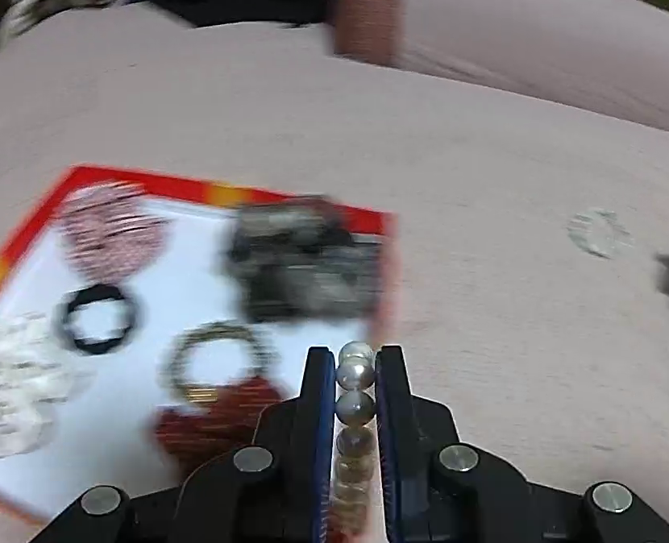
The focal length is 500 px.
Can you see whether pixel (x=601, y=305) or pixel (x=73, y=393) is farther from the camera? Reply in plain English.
Of the two, pixel (x=601, y=305) and pixel (x=73, y=393), the farther is pixel (x=601, y=305).
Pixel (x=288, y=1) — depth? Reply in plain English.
Pixel (x=288, y=1) appears at a camera distance of 0.675 meters.
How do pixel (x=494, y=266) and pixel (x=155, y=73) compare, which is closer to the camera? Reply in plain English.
Of pixel (x=155, y=73) and pixel (x=494, y=266), the one nearer the lens is pixel (x=494, y=266).
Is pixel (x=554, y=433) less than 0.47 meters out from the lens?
Yes.
